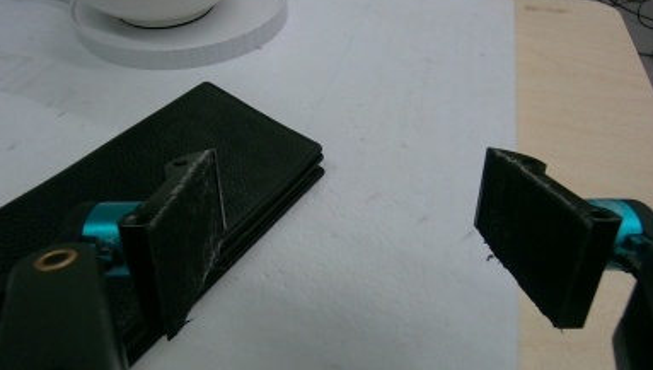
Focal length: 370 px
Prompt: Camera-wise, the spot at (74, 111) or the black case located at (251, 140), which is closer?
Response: black case located at (251, 140)

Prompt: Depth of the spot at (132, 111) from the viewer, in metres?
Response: 0.228

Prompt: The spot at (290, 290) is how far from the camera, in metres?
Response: 0.157

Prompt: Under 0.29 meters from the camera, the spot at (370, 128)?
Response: yes

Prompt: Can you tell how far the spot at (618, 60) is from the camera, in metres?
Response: 0.319

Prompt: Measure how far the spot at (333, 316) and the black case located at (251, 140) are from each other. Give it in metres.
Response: 0.095

